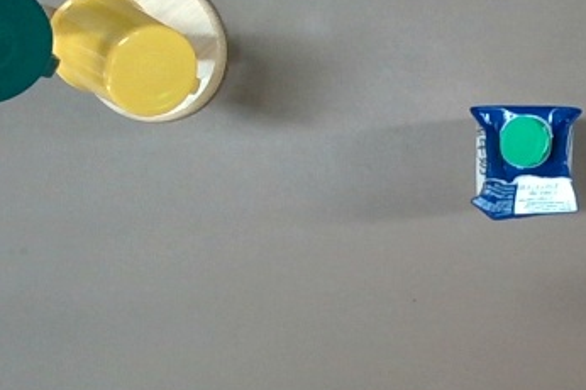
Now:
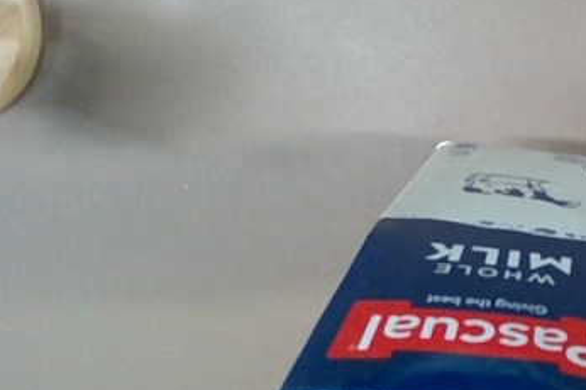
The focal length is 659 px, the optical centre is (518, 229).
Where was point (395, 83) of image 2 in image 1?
[462, 68]
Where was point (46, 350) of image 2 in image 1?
[224, 278]
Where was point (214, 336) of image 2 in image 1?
[344, 255]
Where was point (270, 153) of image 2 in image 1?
[381, 122]
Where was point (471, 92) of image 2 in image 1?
[513, 69]
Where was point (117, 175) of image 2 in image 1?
[276, 147]
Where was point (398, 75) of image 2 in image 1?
[464, 62]
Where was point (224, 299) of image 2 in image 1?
[351, 227]
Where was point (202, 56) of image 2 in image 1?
[334, 61]
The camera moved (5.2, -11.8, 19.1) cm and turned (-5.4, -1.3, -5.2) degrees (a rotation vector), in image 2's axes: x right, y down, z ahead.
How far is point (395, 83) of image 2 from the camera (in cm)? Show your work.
Match in image 1: (462, 68)
Lens distortion: small
Corrected for the turn = (462, 68) rotated by (5.4, 1.3, 5.2) degrees = (494, -3)
Shift in x = 494 - 395 = 99 px
Pixels from centre = 494 - 518 = -24 px
Depth = (focal length * move right - pixels from centre * move ahead) / shift = (659 * 5.2 - (-24) * 19.1) / 99 = (3426.8 - (-458.4)) / 99 = 3885.2 / 99 = 39.2 cm
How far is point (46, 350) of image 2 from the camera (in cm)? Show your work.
Match in image 1: (224, 278)
Lens distortion: too large to triangulate
Depth by eye ~ 43.6 cm
